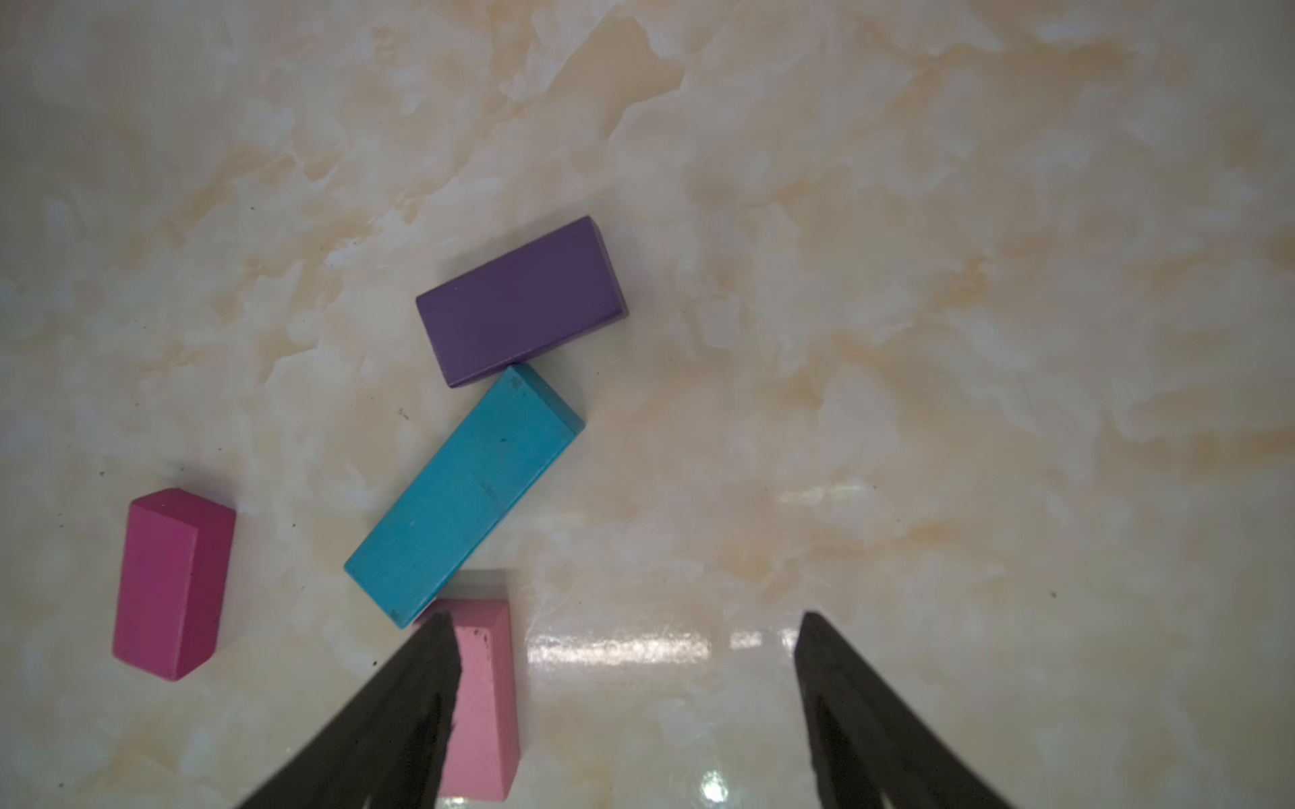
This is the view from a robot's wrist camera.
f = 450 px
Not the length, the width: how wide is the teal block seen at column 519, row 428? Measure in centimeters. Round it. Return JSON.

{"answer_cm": 3}

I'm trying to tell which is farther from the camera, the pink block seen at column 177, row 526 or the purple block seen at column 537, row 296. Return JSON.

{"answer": "pink block"}

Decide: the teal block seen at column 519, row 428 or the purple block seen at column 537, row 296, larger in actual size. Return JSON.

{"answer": "teal block"}

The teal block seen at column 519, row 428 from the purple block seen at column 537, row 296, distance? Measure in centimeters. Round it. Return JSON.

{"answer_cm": 4}

